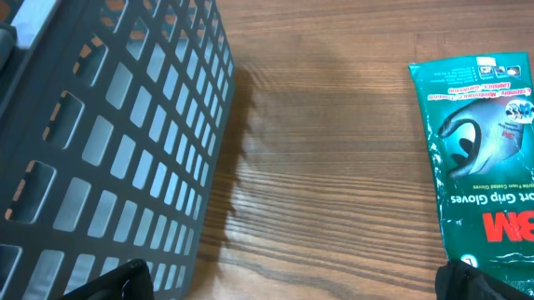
Operator: Suppose the robot wants the green packet at x=514, y=231 to leave its view as fast as possible. Should it rotate the camera left or right?
Options: left | right
Robot: left
Operator: Would rotating the camera to the right push the grey basket at x=116, y=88 further from the centre of view?
Options: no | yes
Robot: yes
Operator: Which way should the camera turn, right or left, for the grey basket at x=116, y=88 to still be visible after whatever is at the centre of the current view has left the frame?
Options: right | left
Robot: left
Operator: If this photo were rotated 90 degrees clockwise, would the green packet at x=514, y=231 end up nearer the bottom or top?
Options: top | bottom
Robot: bottom
